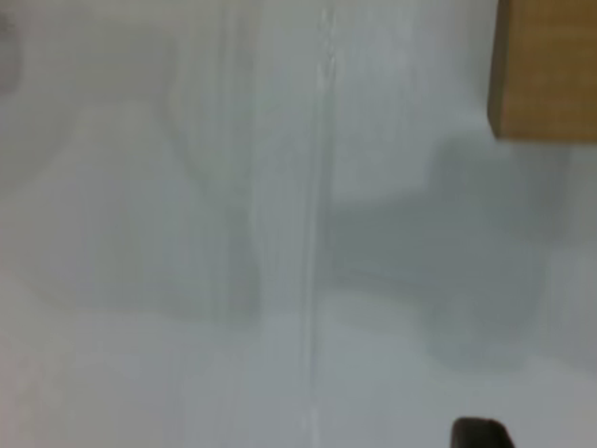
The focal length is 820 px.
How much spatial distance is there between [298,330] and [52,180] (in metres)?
0.076

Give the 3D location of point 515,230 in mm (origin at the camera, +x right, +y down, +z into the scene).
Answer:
(55, 2, 206)

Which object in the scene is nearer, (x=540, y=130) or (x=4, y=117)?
(x=540, y=130)

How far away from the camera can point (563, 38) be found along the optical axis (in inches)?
6.61

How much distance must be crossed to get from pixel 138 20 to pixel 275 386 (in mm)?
102

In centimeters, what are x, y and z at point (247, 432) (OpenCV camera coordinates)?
(-1.4, 5.8, 23.0)

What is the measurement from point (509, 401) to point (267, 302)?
70mm

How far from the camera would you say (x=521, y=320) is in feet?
0.693

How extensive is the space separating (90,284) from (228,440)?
0.190 feet

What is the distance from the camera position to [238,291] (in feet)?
0.721

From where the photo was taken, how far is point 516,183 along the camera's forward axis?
20.3 centimetres

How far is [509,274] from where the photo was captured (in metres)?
0.209

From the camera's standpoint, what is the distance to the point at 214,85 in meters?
0.207

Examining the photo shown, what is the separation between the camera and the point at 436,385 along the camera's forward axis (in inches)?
8.61

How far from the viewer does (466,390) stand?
218mm

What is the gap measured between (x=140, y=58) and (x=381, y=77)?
0.060m

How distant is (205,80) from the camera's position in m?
0.207

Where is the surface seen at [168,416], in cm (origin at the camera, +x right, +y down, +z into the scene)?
(-3.6, 5.4, 23.2)

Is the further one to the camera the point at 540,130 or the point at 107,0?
the point at 107,0

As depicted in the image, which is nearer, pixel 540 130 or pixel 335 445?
pixel 540 130

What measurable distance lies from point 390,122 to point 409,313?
5.0 centimetres
